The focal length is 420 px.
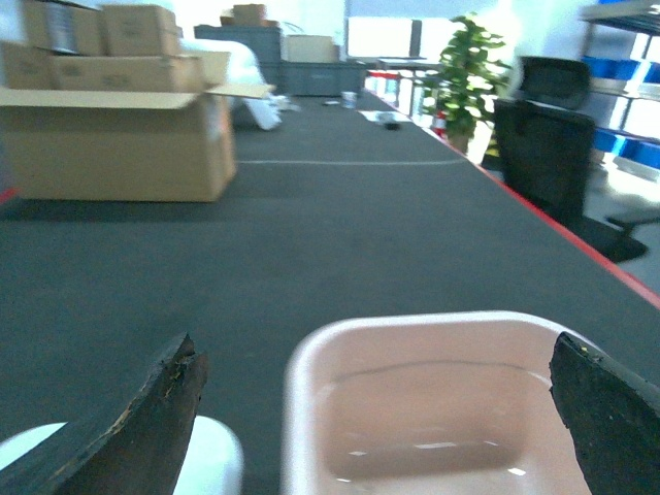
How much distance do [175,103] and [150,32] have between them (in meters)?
0.185

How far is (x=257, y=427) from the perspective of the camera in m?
0.424

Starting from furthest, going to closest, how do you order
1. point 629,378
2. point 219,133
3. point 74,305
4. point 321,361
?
point 219,133
point 74,305
point 321,361
point 629,378

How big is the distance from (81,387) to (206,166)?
591mm

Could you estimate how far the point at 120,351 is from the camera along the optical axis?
0.527 m

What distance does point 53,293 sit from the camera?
0.638 metres

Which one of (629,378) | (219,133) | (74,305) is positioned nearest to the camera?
(629,378)

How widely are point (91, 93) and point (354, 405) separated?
2.814ft

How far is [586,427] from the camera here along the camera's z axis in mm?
87

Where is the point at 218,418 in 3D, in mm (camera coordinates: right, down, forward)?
(-124, 171, 435)

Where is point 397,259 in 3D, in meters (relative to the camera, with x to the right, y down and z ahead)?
(0.113, 0.007, 0.768)

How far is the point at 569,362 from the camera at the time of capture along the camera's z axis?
0.093 m

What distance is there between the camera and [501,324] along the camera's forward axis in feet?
1.128

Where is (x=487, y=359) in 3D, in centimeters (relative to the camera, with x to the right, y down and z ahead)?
(13.0, 8.9, 35.4)

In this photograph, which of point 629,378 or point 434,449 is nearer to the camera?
point 629,378

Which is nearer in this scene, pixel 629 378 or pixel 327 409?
pixel 629 378

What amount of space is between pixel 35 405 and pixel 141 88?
2.261 ft

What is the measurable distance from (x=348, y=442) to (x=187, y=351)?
0.317 meters

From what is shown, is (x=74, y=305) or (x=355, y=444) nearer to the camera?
(x=355, y=444)

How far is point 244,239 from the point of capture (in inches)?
32.33

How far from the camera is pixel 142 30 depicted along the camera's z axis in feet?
2.785

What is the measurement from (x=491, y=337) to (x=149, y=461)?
32.0cm

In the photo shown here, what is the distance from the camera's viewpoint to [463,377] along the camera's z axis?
360 millimetres
